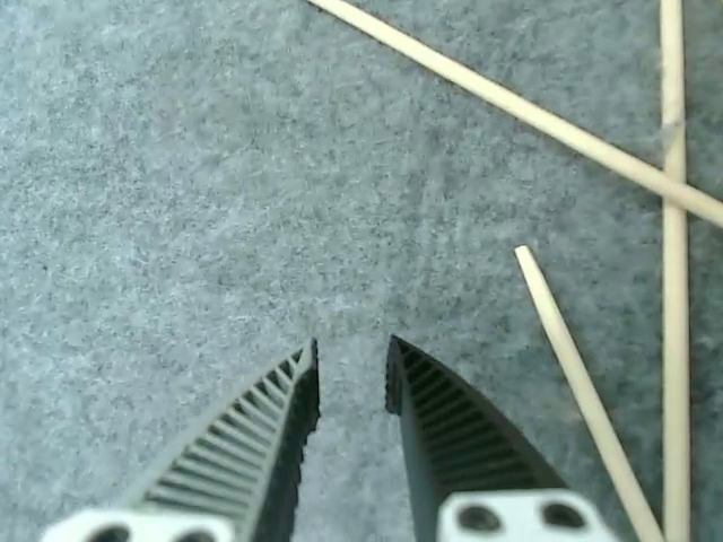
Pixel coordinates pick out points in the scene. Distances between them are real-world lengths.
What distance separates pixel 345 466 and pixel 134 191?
131 millimetres

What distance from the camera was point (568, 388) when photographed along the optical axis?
14.8cm

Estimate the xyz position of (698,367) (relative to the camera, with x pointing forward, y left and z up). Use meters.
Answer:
(0.140, -0.093, -0.026)

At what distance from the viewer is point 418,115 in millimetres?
174

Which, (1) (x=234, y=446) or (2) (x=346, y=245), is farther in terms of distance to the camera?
(2) (x=346, y=245)

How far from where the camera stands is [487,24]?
173mm

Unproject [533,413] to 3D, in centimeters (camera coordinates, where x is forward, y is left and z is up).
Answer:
(14.9, -5.1, -4.1)

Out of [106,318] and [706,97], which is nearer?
[706,97]

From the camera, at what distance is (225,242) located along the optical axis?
7.31 inches

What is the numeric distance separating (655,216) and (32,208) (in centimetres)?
23.2

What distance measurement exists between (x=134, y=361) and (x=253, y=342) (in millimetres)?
48

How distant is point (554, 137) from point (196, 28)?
0.478ft

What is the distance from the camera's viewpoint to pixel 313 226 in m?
0.178

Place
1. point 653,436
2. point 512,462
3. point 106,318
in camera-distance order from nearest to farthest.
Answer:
point 512,462, point 653,436, point 106,318

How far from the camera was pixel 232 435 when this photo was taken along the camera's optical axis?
94mm

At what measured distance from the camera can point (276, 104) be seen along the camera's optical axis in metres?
0.190

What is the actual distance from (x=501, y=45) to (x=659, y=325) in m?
0.101

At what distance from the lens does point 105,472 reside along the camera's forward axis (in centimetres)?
18.3

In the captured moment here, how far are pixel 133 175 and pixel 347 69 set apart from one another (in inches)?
3.67

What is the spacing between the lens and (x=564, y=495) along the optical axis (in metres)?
0.078

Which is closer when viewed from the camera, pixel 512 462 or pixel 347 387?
pixel 512 462

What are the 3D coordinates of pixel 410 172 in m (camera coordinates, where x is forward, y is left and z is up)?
(0.172, -0.017, 0.033)

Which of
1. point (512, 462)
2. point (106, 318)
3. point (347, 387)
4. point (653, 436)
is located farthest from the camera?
point (106, 318)
